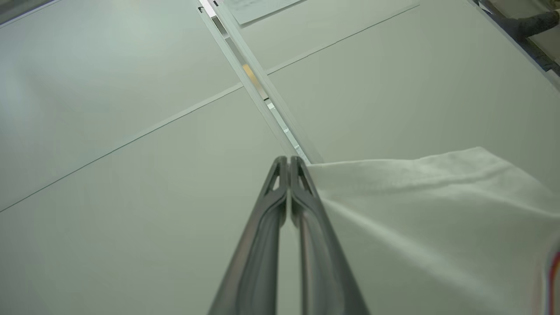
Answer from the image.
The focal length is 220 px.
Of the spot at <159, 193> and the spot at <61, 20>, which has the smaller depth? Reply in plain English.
The spot at <159, 193> is closer to the camera.
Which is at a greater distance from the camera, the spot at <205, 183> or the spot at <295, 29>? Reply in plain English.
The spot at <295, 29> is further.
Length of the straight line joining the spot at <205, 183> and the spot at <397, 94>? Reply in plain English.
I'd say 0.685 m.
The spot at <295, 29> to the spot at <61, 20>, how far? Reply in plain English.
I get 0.909 m.
